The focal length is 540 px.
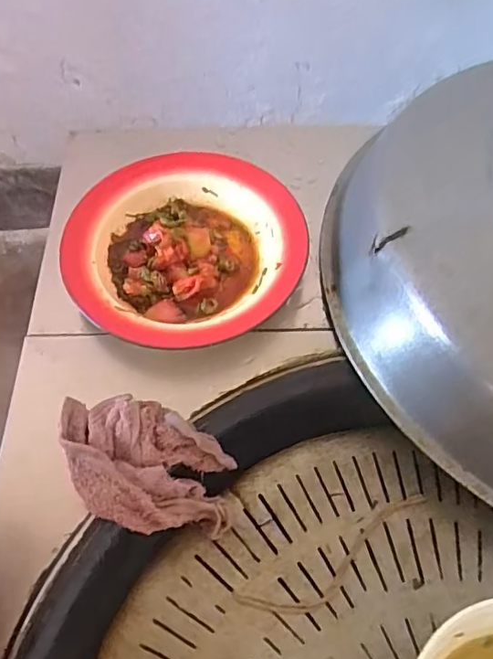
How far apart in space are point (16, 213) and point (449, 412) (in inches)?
51.43

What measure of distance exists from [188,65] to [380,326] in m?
0.89

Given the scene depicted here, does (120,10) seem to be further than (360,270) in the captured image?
Yes

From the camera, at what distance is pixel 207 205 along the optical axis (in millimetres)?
586

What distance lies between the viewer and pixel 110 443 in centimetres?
42.8

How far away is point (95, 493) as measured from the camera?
1.334ft

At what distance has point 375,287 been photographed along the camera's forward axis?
0.46 m

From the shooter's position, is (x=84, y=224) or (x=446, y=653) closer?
(x=446, y=653)

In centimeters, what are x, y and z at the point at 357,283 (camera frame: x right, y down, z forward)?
(9.8, -4.1, 48.1)

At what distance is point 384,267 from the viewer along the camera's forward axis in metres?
0.45

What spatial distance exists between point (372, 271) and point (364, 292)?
20 millimetres

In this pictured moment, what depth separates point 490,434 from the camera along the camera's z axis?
40.7cm

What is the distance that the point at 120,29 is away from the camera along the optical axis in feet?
3.43

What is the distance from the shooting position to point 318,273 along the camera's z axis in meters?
0.53

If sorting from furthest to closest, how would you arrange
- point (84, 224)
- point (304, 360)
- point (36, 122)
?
point (36, 122)
point (84, 224)
point (304, 360)

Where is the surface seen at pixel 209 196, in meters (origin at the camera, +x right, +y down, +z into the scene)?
(-0.040, -0.144, 0.582)

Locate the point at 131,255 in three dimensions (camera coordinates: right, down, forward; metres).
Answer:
(-0.114, -0.073, 0.534)

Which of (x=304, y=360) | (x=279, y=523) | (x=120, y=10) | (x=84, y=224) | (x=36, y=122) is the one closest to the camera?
(x=279, y=523)

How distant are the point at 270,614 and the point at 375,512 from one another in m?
0.12

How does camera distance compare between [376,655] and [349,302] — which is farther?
[349,302]

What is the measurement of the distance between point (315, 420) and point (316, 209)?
0.760 feet

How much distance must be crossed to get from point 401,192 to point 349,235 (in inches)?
2.46

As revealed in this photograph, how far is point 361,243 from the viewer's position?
493 millimetres
